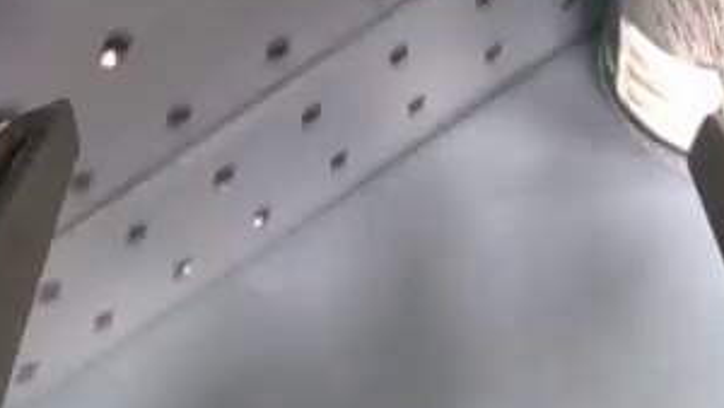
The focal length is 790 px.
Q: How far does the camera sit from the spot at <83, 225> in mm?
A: 172 millimetres.
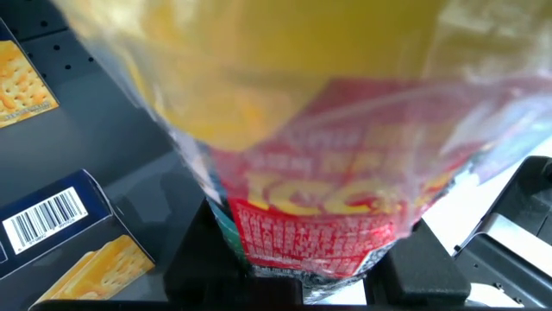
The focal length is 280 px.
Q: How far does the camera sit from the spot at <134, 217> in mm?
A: 239 millimetres.
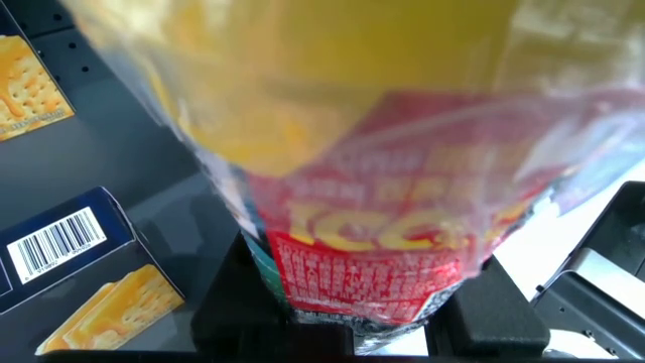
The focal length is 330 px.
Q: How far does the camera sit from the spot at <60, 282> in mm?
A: 124 millimetres.
